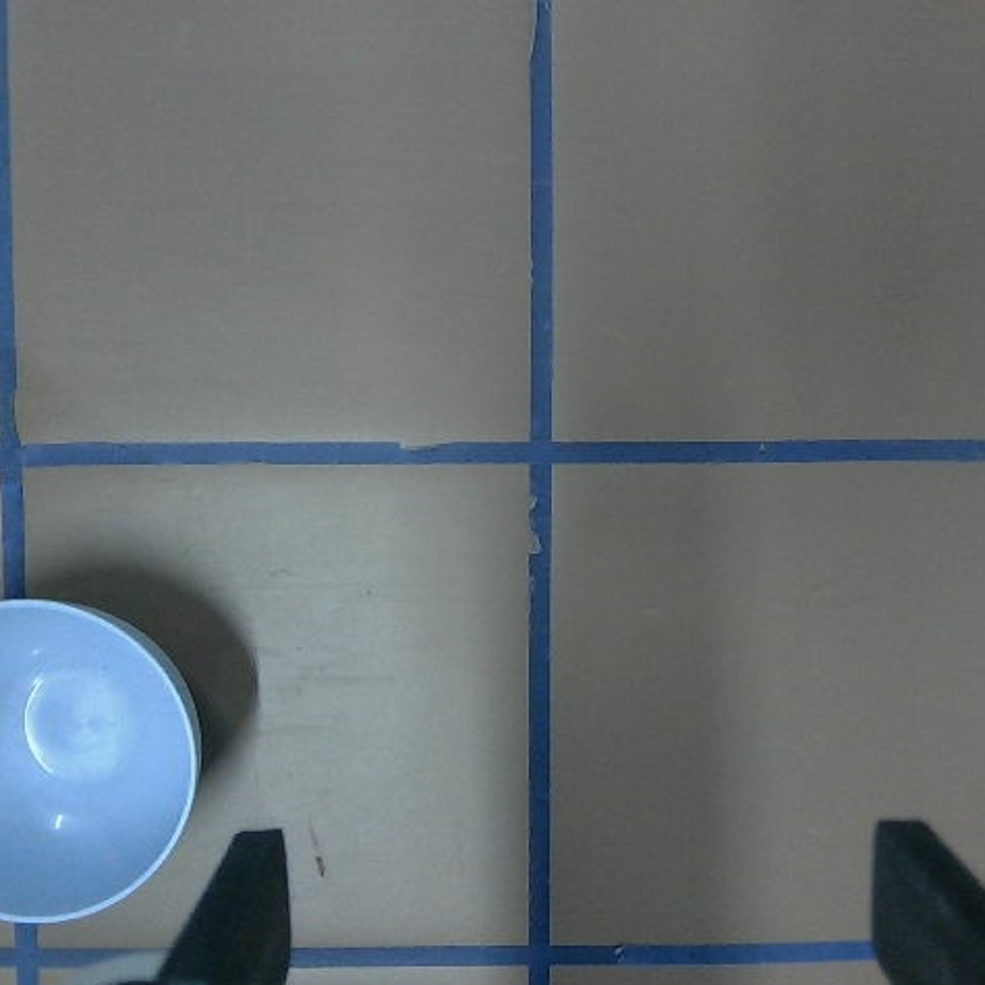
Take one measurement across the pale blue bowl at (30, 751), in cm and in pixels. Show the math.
Actual span ≈ 13.3 cm
Edges: (31, 600), (31, 921)
Span in pixels = 921 - 600 = 321 px
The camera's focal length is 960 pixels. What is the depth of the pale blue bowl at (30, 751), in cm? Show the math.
Distance = focal length * actual span / span in pixels = 960 * 13.3 / 321 = 39.8 cm
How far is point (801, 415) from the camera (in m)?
0.438
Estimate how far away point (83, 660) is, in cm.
43.3
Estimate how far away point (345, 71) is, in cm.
42.6
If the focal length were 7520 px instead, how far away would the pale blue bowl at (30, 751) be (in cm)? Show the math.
Distance = focal length * actual span / span in pixels = 7520 * 13.3 / 321 = 311.6 cm
